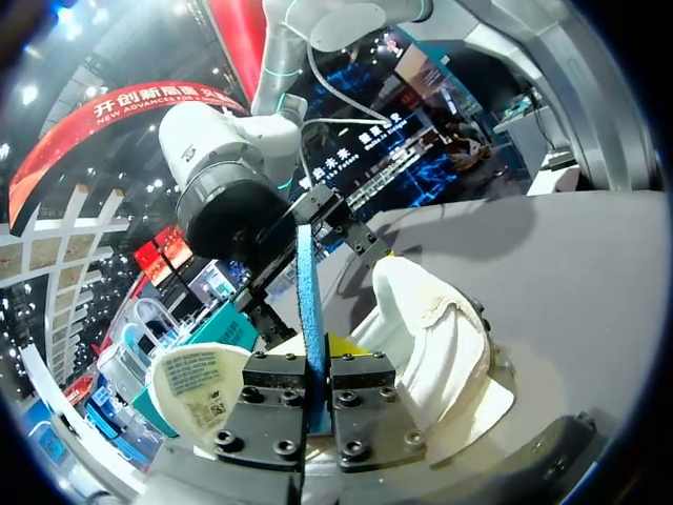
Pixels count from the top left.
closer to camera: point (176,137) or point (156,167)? point (176,137)
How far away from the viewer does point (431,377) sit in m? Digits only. 0.07
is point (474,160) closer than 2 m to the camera No
